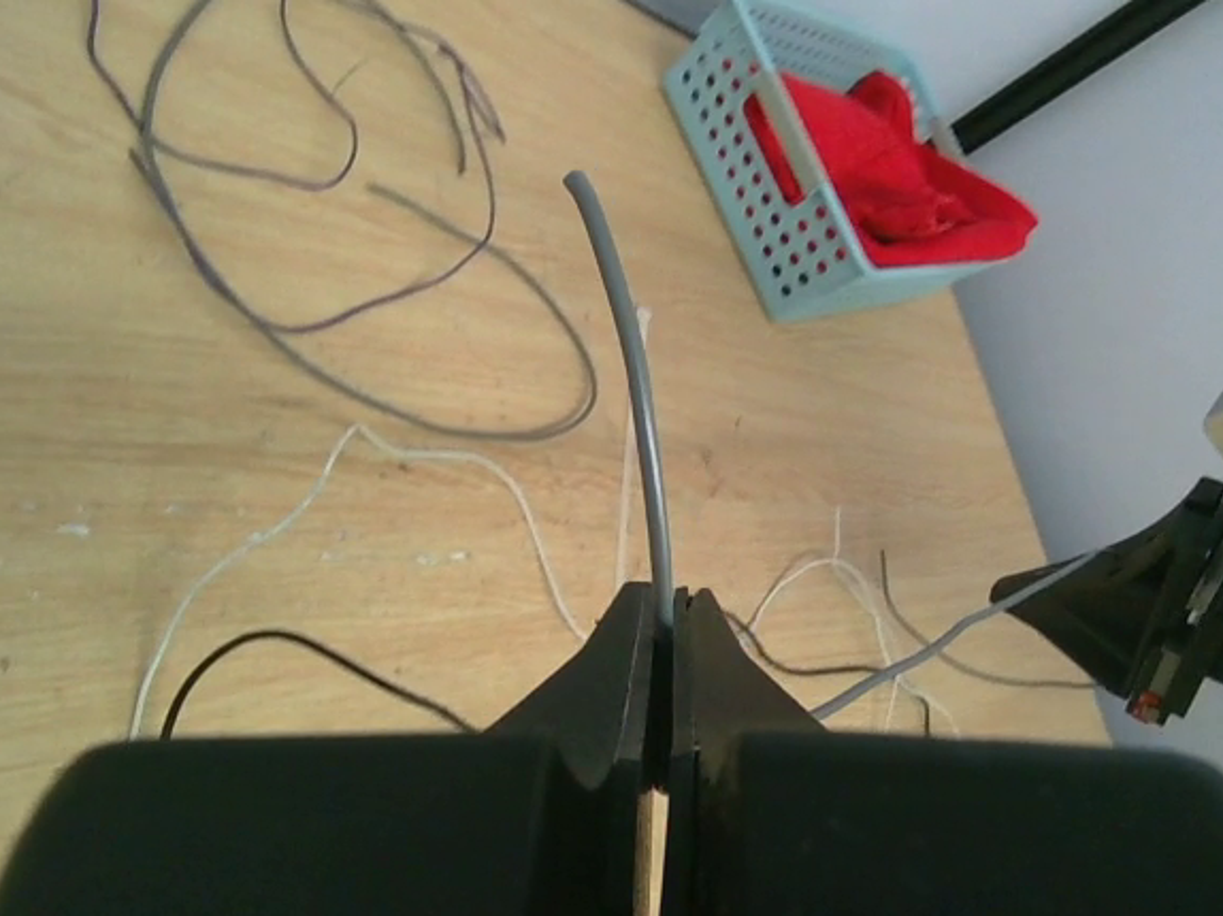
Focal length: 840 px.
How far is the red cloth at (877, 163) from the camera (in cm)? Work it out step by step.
Actual span ≈ 19.2 cm
Edge pixels: (787, 75), (976, 260)
Span in the image = √((976 − 787)² + (260 − 75)²) = 264 px
Distance from the camera = focal length × actual span / span in the image = 840 × 19.2 / 264 = 61.1 cm
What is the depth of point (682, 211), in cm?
54.2
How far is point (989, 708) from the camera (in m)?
0.601
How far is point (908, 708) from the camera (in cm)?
52.9
